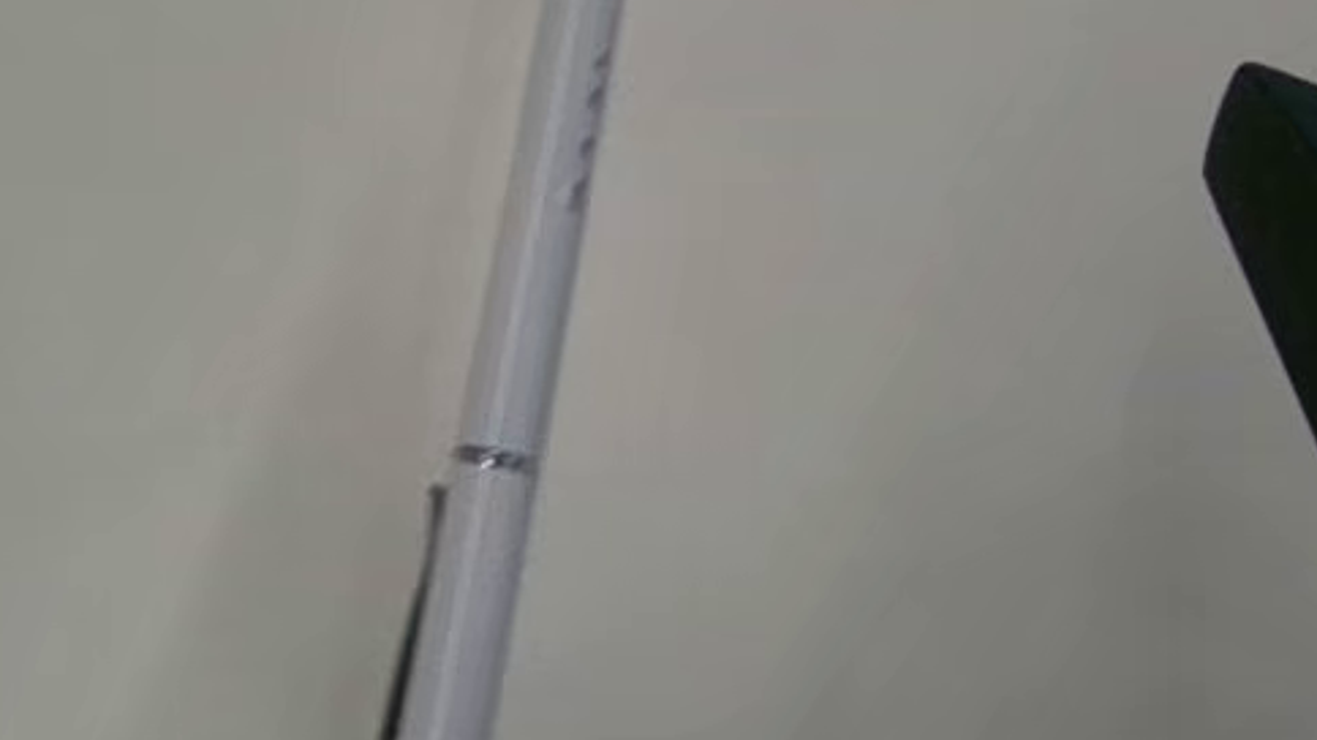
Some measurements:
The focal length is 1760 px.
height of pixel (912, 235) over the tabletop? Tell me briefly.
Relative to the tabletop, the height of pixel (912, 235) is 0 millimetres.
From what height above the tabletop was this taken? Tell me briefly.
The lens's height over the tabletop is 208 millimetres.
